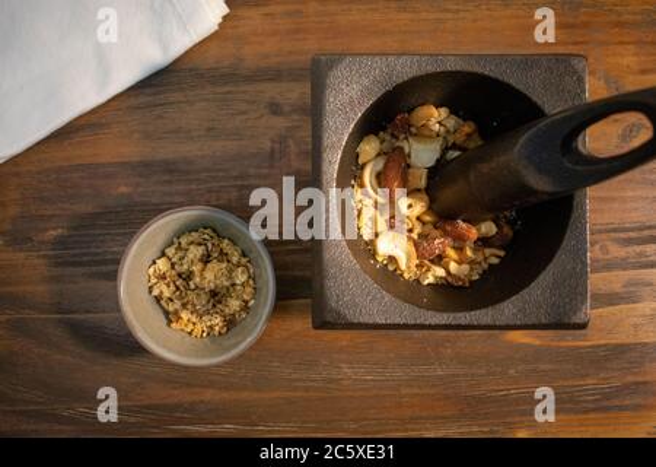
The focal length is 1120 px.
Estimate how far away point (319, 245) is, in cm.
49.9
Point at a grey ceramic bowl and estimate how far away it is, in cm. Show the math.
Location: (155, 314)
Edge pixels: (166, 212), (215, 364)
Span in the image = √((215 − 166)² + (364 − 212)²) = 160 px
Physical span ≈ 7.9 cm
Distance from the camera = focal length × physical span / span in the image = 1120 × 7.9 / 160 = 55.3 cm
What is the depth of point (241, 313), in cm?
56.3
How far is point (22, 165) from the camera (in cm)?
59.6
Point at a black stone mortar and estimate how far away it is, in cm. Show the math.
Location: (496, 111)
Edge pixels: (397, 56), (502, 327)
Span in the image = √((502 − 397)² + (327 − 56)²) = 291 px
Physical span ≈ 13.0 cm
Distance from the camera = focal length × physical span / span in the image = 1120 × 13.0 / 291 = 50.0 cm
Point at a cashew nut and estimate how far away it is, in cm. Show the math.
Location: (397, 248)
Edge pixels: (379, 235), (416, 261)
Span in the image = √((416 − 379)² + (261 − 235)²) = 45 px
Physical span ≈ 2.1 cm
Distance from the camera = focal length × physical span / span in the image = 1120 × 2.1 / 45 = 52.3 cm
